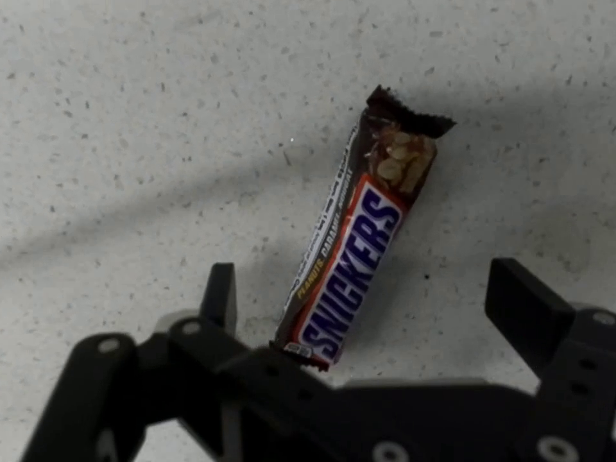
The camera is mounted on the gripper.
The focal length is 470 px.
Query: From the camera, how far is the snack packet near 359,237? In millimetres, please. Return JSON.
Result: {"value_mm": 184}
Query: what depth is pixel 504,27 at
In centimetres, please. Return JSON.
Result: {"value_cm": 18.6}
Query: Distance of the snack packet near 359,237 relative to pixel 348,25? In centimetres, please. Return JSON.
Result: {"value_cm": 8.1}
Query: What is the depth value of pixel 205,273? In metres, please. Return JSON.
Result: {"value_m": 0.207}
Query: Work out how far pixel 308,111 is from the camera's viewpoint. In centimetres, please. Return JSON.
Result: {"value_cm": 18.8}
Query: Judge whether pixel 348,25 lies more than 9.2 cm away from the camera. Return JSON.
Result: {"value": true}
